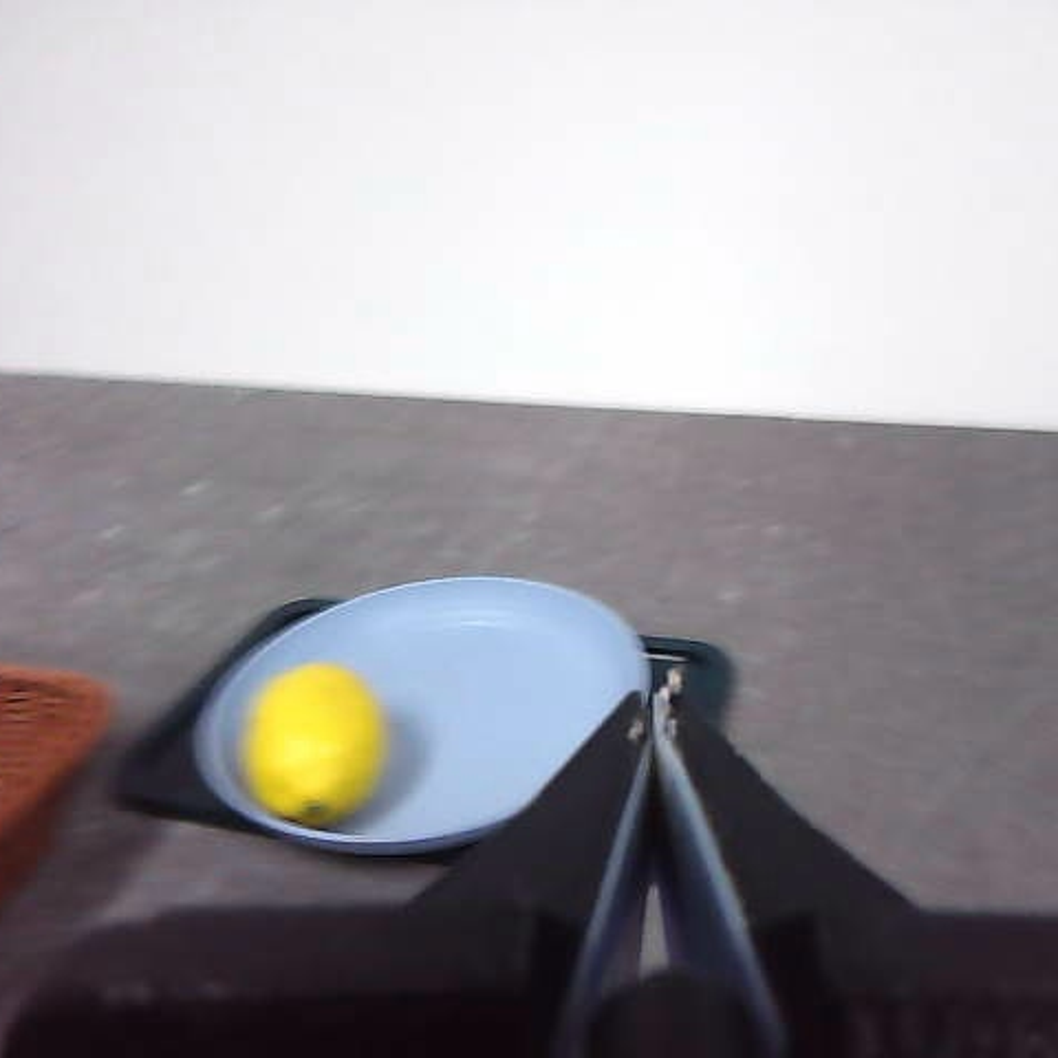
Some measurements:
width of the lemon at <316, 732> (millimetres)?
My estimate is 57mm.
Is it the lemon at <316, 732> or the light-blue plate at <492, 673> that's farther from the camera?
It's the light-blue plate.
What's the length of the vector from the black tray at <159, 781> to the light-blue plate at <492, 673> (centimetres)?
That's roughly 15.7cm.
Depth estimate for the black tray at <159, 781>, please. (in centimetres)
45.4cm, roughly.
